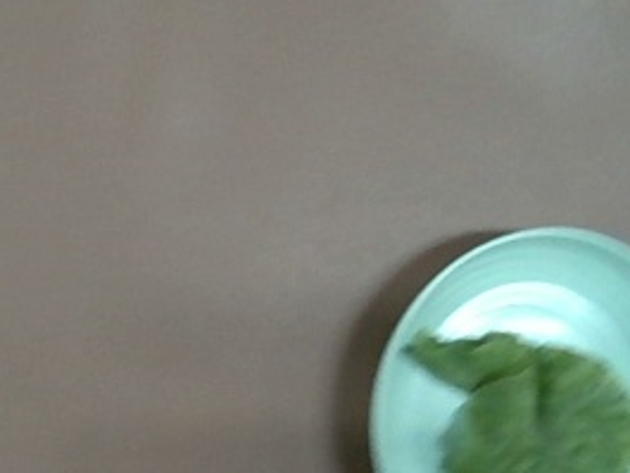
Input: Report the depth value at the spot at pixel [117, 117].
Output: 458 mm
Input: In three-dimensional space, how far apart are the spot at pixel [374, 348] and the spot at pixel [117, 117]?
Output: 182 mm
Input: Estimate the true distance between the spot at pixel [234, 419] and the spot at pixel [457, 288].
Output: 136 mm
